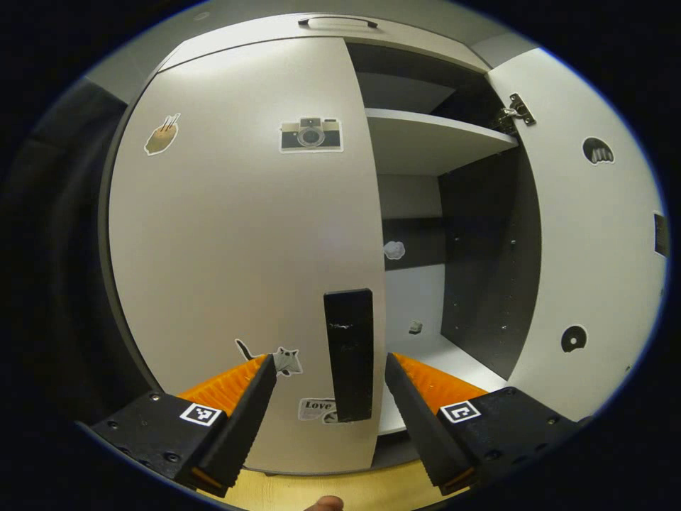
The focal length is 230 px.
how far is pixel (341, 130) from pixel (191, 133) in real life
Answer in cm. Just the number.
Answer: 13.0
From pixel (142, 265), how far is pixel (255, 334), in cm? Just the number.
Answer: 12.1
Please report the distance between the lens and pixel (142, 265). Answer in cm. Just the number.
Answer: 14.0
